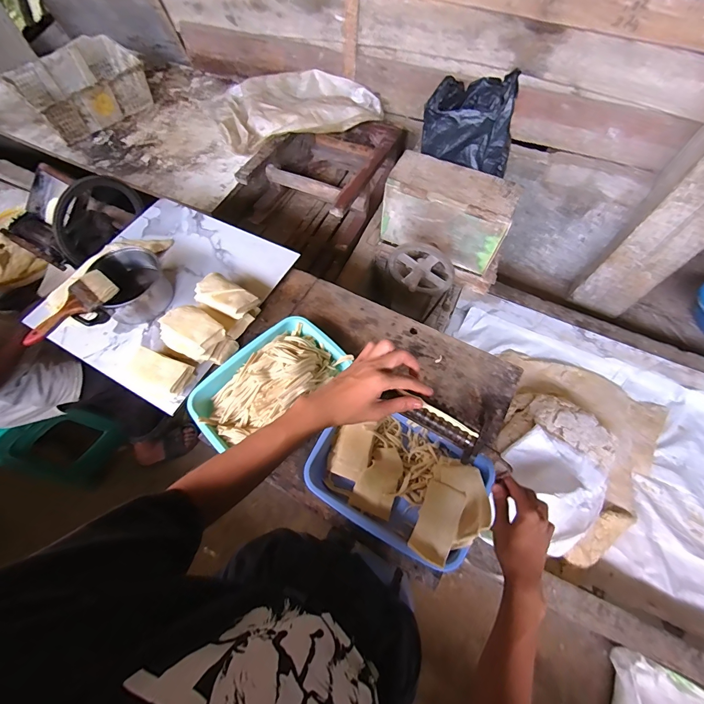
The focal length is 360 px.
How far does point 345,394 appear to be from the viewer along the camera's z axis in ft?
1.456

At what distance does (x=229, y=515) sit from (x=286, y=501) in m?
0.217

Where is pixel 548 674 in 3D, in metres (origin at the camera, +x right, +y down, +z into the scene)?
(0.676, 1.111, 1.234)

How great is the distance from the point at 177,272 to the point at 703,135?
5.745ft

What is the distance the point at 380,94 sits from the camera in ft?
5.062

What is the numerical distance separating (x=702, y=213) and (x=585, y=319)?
1.652ft

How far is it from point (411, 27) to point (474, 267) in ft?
3.291

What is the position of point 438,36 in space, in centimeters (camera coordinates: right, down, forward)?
(31.8, -116.8, 132.7)

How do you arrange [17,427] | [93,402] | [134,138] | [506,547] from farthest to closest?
[134,138], [93,402], [17,427], [506,547]

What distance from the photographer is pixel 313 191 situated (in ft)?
4.610

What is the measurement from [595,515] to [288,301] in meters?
1.306

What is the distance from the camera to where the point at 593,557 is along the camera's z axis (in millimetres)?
1277

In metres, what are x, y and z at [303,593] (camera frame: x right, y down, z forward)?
(-0.064, 0.318, 0.472)

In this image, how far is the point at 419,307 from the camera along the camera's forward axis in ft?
4.191

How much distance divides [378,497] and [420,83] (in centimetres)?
161.6

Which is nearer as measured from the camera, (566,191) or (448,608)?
(448,608)

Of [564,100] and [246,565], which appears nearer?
[246,565]

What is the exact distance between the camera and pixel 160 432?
1.489 metres

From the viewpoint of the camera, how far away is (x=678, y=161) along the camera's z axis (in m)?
1.303

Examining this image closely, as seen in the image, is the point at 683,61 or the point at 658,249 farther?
the point at 658,249

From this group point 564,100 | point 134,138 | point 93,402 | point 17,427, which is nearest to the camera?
point 17,427

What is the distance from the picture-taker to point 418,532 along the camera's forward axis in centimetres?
61.6

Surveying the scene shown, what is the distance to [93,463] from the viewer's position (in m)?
1.530
